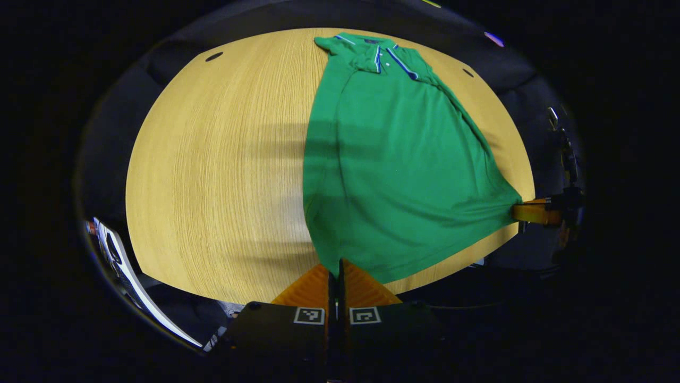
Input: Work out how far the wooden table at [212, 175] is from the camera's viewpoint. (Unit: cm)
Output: Around 17.9 cm.
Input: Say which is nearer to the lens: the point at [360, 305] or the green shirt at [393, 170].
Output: The point at [360, 305].
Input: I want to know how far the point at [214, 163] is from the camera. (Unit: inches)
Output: Around 7.1 in.
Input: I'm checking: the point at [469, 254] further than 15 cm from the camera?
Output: Yep.
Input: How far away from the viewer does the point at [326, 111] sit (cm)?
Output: Around 21.7 cm.
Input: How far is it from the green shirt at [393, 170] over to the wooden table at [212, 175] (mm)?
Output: Around 242 mm.
